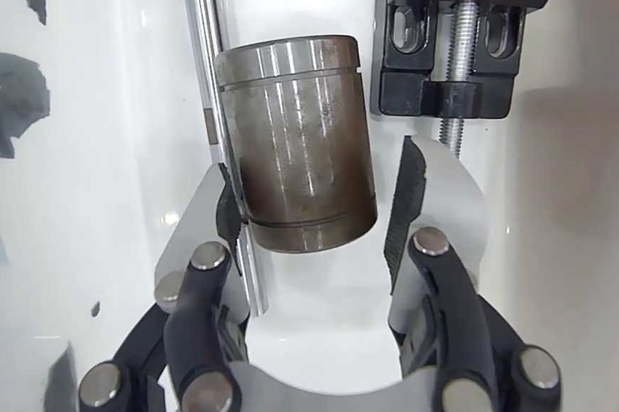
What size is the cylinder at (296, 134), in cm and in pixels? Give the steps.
Physical size ≈ 7.4 cm
Opposite edges: (284, 40), (311, 251)
Apparent size = √((311 − 284)² + (251 − 40)²) = 213 px
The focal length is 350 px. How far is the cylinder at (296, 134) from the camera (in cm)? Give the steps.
Distance = focal length × physical size ÷ apparent size = 350 × 7.4 ÷ 213 = 12.2 cm
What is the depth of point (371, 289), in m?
0.184
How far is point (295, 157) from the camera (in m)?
0.120
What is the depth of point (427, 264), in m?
0.082
